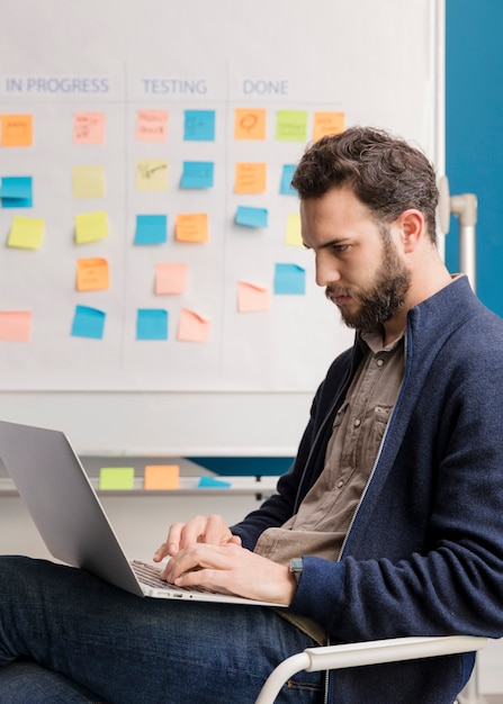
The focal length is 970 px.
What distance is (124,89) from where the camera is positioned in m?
2.30

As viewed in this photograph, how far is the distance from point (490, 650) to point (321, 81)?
157 cm

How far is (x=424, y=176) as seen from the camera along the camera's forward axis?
4.77 feet

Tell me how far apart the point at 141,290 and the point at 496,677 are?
4.63 feet

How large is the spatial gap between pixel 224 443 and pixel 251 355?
22cm

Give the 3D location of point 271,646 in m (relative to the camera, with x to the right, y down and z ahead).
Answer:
(0.03, 0.37, 1.22)

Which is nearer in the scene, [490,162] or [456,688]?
[456,688]

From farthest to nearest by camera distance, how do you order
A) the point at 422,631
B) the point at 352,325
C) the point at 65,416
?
1. the point at 65,416
2. the point at 352,325
3. the point at 422,631

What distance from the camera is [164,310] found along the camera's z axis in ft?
7.54

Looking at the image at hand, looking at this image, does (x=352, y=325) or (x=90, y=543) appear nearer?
(x=90, y=543)

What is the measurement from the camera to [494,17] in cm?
249

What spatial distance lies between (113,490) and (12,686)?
3.78 ft

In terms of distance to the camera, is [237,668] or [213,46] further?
[213,46]

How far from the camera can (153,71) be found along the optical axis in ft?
7.55

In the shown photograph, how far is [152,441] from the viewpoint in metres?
2.30

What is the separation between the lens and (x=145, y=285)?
230cm

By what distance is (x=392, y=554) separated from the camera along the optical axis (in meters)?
1.25

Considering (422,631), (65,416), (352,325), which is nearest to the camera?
(422,631)

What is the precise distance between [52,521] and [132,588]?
0.69 ft

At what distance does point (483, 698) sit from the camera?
2.41 m

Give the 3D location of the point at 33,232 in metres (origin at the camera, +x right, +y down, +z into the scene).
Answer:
(-0.52, -0.28, 2.29)

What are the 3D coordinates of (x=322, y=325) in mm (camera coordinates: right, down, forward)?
(170, -63, 2322)

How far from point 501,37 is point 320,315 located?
885 millimetres
